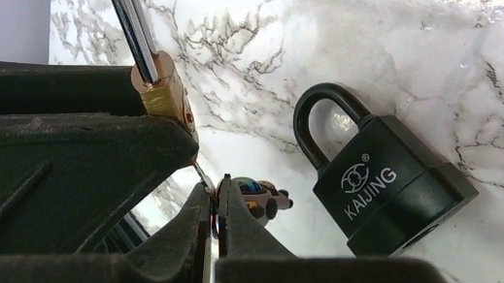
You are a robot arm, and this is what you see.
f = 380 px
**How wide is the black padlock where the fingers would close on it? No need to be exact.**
2 inches

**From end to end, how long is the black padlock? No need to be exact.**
3 inches

